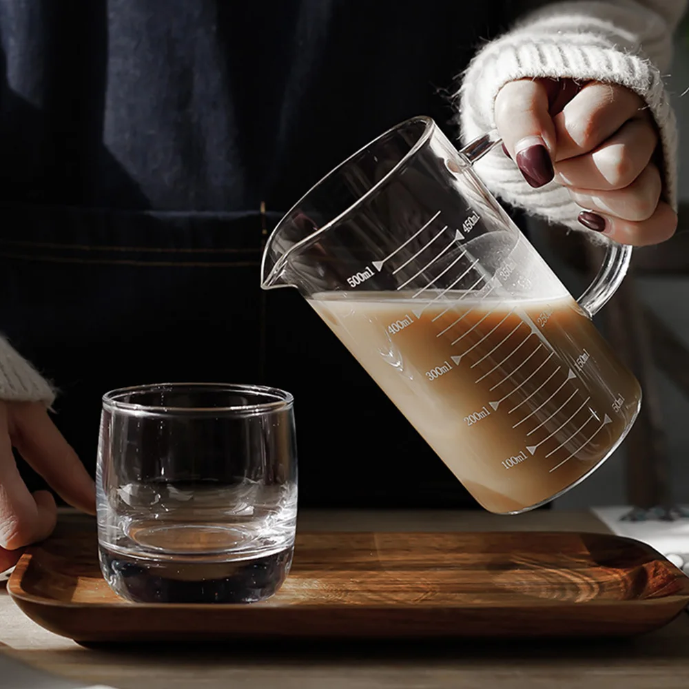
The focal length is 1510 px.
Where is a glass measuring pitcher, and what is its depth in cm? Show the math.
Location: (460, 315)
Endpoints: (333, 172), (592, 470)
Size in pixels = √((592 - 333)² + (470 - 172)²) = 395 px
Physical size ≈ 14.8 cm
Depth = focal length × physical size / size in pixels = 1510 × 14.8 / 395 = 56.6 cm
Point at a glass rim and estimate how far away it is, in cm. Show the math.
Location: (171, 410)
Endpoints: (101, 399), (293, 399)
Size in pixels = 293 - 101 = 192 px
Physical size ≈ 7.3 cm
Depth = focal length × physical size / size in pixels = 1510 × 7.3 / 192 = 57.4 cm
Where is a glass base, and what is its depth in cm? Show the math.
Location: (195, 578)
Endpoints: (104, 577), (284, 578)
Size in pixels = √((284 - 104)² + (578 - 577)²) = 180 px
Physical size ≈ 6.7 cm
Depth = focal length × physical size / size in pixels = 1510 × 6.7 / 180 = 56.2 cm
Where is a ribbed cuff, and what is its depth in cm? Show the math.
Location: (556, 66)
Endpoints: (461, 111), (667, 101)
Size in pixels = √((667 - 461)² + (111 - 101)²) = 206 px
Physical size ≈ 8.7 cm
Depth = focal length × physical size / size in pixels = 1510 × 8.7 / 206 = 63.8 cm
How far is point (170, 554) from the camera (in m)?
0.560
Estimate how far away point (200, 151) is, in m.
0.794
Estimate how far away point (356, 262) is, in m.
0.553
